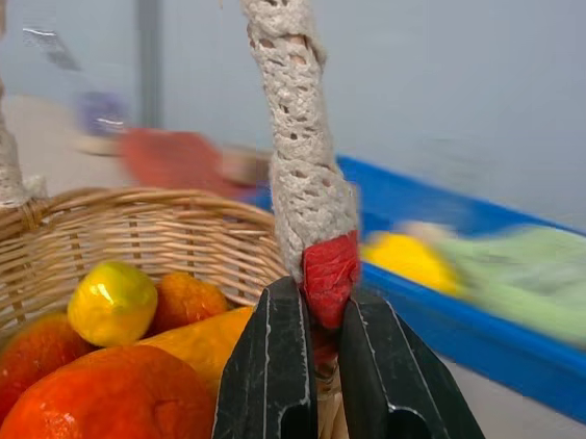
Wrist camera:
Can you estimate how wide the bumpy yellow lemon located at (112,306) actually is in centimetres? Digits only.

3.7

Which lies at the greater depth: the fruit located at (98,429) or the bumpy yellow lemon located at (112,306)?

bumpy yellow lemon

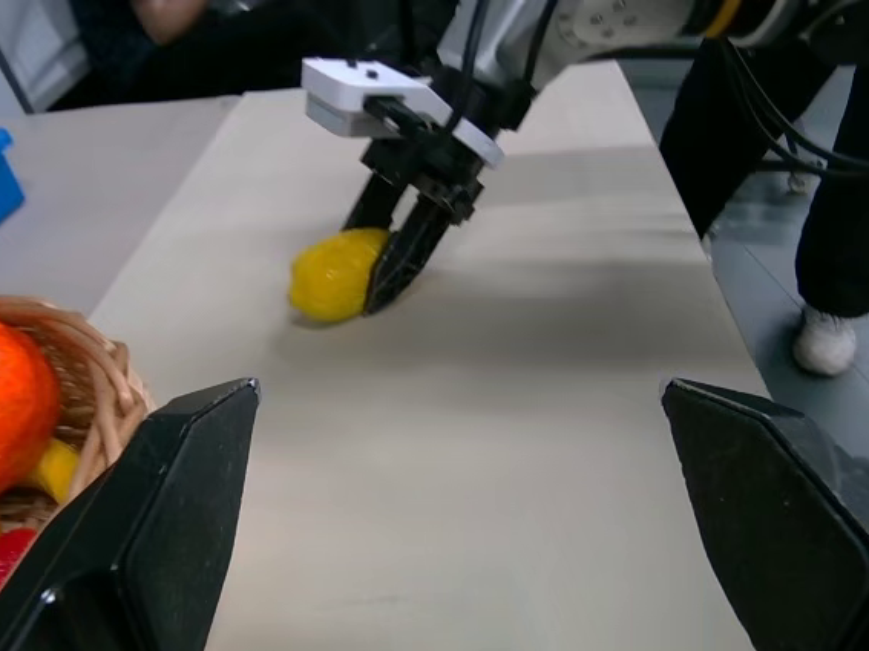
Can you estimate how wide the small bright yellow lemon-like fruit located at (331,271) actually is in centimetres? Digits only.

4.4

